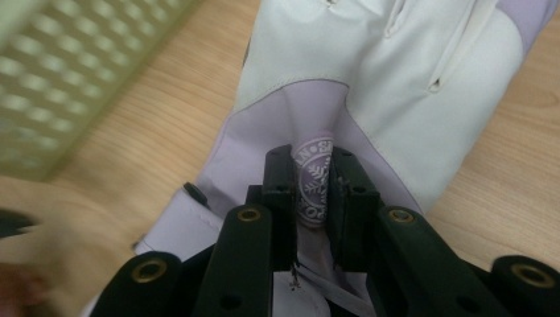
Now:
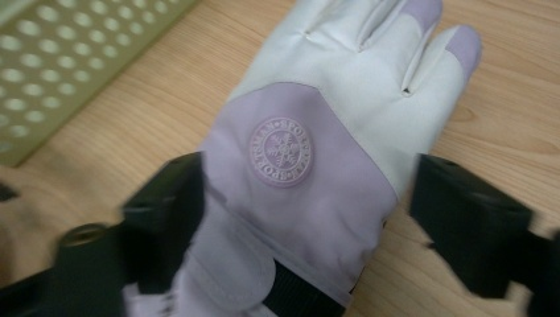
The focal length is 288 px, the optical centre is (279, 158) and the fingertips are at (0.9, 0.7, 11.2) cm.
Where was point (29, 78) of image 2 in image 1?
[51, 84]
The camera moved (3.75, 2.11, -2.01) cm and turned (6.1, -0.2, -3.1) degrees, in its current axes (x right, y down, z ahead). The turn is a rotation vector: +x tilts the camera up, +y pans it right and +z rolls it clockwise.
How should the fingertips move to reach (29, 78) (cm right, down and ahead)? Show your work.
In image 1: (51, 84)
Lens distortion: small
Corrected for the turn = (51, 84) rotated by (-6.1, 0.2, 3.1) degrees = (61, 104)
Disparity in x = 61 - 29 = 32 px
Pixels from centre = 61 - 279 = -218 px
Depth = (focal length * move right - pixels from centre * move ahead) / disparity = (288 * 3.75 - (-218) * (-2.01)) / 32 = (1080 - 438.18) / 32 = 641.82 / 32 = 20.1 cm
Right of the camera ~ -17.6 cm
Down from the camera ~ -5.6 cm
Offset = (right, down, depth) - fingertips = (-17.6, -5.6, 20.1) - (0.9, 0.7, 11.2) = (-18.5, -6.3, 8.9) cm
If I closed now, would that point be between the fingertips? no
